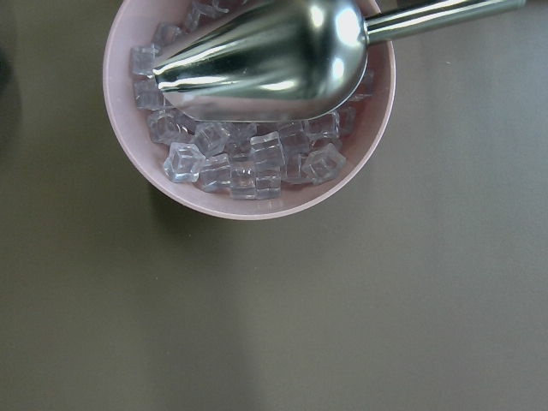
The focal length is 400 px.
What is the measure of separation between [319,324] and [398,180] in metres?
0.149

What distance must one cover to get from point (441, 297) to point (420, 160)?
126 millimetres

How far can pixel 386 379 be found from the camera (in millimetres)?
358

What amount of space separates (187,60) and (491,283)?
1.053ft

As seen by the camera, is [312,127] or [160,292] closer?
[312,127]

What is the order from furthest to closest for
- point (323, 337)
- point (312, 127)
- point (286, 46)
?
point (323, 337) → point (312, 127) → point (286, 46)

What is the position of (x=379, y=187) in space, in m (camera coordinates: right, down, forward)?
(0.096, -0.016, 0.362)

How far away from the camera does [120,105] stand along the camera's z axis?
0.281m

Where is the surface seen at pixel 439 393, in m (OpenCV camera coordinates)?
(0.149, 0.171, 0.358)

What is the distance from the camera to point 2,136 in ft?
1.191

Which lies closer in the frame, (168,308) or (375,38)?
(375,38)

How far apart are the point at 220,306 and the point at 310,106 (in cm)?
19.7

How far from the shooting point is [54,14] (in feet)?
1.199

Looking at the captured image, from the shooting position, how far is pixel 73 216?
0.361m

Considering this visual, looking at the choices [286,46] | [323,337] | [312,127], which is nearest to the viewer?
[286,46]

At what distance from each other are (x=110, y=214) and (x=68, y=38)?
0.167 metres

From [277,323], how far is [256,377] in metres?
0.052

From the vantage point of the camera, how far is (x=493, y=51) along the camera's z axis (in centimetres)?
36.4

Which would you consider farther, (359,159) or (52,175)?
(52,175)

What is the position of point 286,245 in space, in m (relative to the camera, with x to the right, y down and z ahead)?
(0.010, 0.037, 0.361)

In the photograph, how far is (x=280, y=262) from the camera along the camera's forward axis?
1.182 feet

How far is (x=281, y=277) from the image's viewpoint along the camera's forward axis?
360mm

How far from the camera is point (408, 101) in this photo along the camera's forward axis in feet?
1.193
